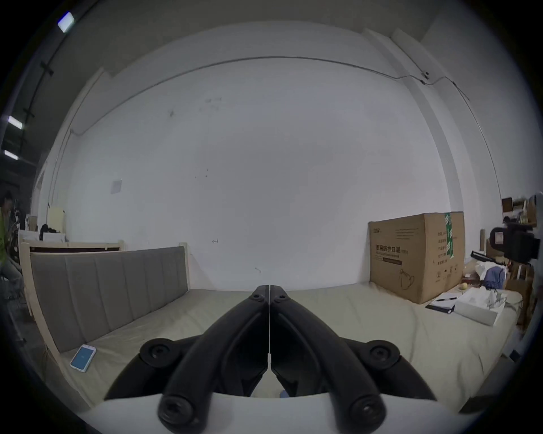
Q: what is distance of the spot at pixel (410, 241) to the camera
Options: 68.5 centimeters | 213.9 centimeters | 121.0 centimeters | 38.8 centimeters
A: 68.5 centimeters
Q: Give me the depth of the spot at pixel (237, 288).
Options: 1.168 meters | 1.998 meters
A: 1.168 meters
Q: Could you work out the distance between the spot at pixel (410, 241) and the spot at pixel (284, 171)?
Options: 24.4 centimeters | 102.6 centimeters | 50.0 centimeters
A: 102.6 centimeters
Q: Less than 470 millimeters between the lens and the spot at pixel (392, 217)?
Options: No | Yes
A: No
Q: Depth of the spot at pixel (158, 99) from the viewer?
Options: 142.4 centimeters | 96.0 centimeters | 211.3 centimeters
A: 142.4 centimeters
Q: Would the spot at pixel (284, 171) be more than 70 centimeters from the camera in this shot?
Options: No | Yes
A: Yes
